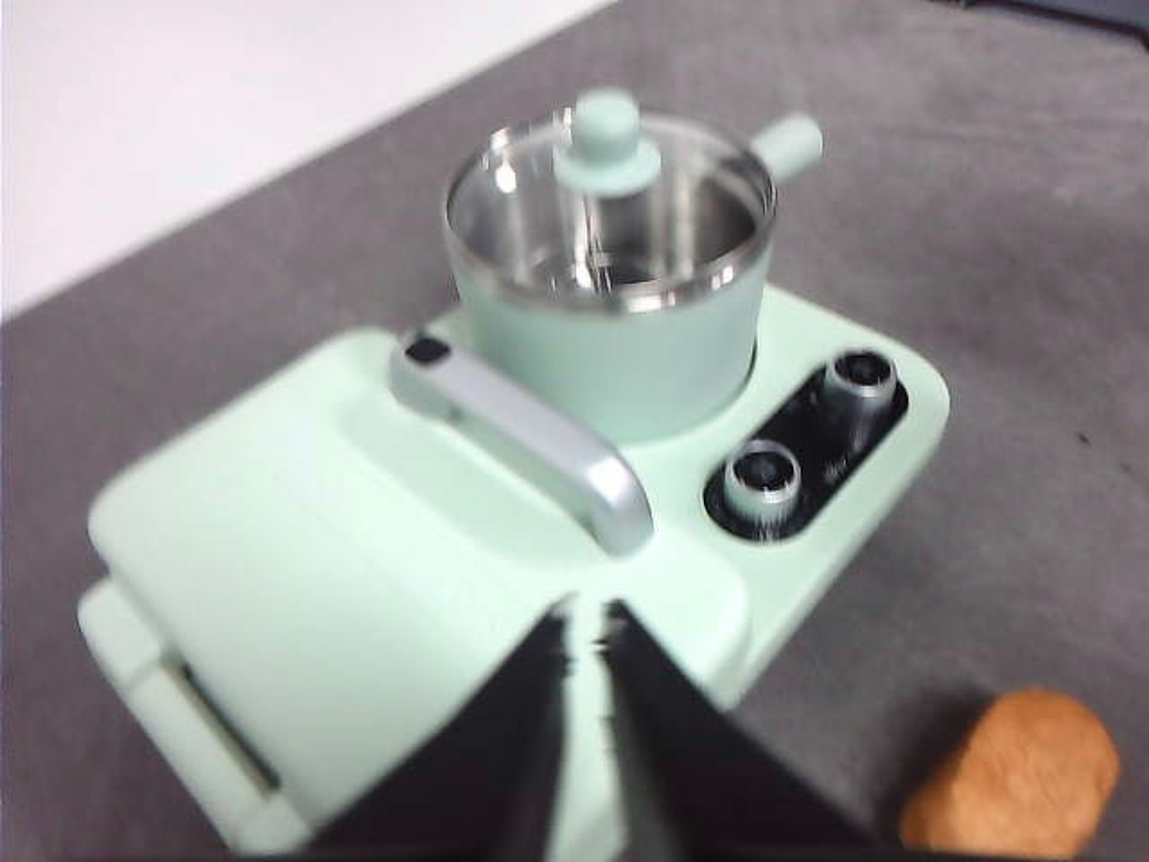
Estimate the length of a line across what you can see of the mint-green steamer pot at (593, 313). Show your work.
True size ~ 15.7 cm
Opposite edges: (448, 190), (759, 294)
Apparent size = sqrt((759 - 448)**2 + (294 - 190)**2) = 328 px
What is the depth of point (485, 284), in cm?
35.7
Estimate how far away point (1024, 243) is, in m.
0.579
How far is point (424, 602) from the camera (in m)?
0.312
